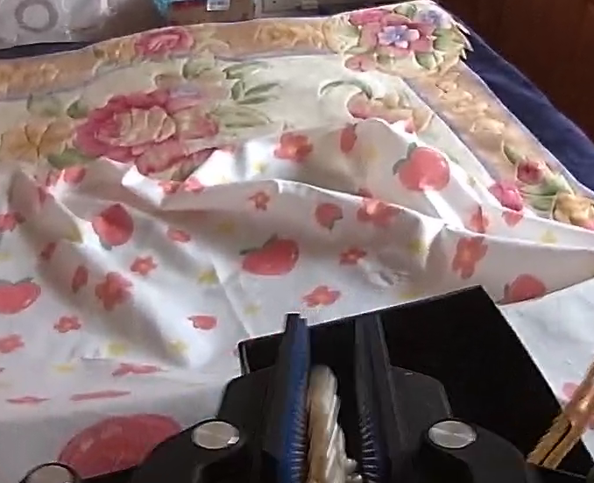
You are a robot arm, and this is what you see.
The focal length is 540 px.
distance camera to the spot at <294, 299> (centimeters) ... 65.0
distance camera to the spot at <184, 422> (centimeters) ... 26.8
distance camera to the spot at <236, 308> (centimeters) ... 65.2
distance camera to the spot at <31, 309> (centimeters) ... 61.8
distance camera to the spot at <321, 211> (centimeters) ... 71.8
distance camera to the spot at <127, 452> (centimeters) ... 25.4
